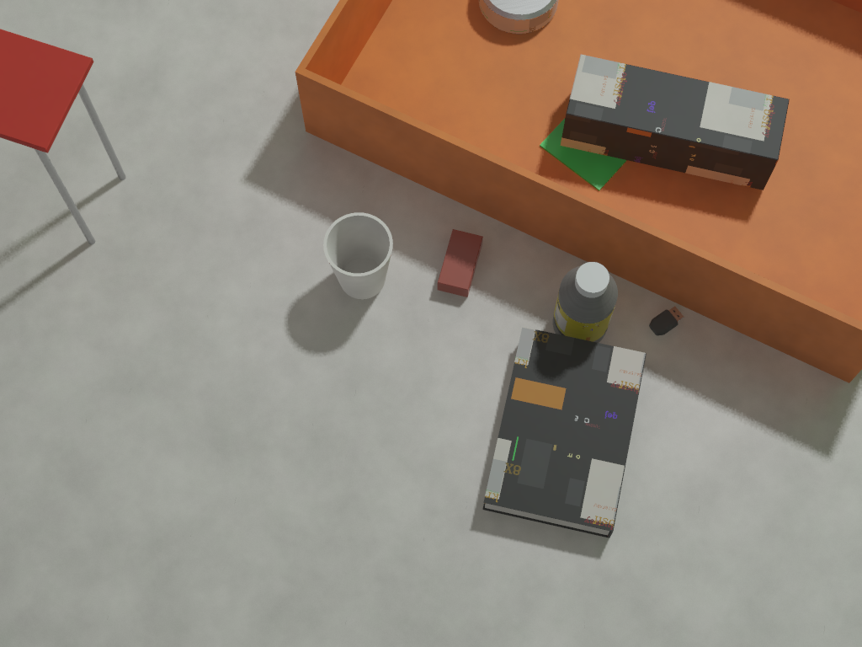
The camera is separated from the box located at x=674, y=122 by 1.38 m.
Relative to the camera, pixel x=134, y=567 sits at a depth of 1.30 m.
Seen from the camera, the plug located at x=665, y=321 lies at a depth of 1.37 m.
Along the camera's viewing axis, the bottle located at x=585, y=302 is 1.28 m out.
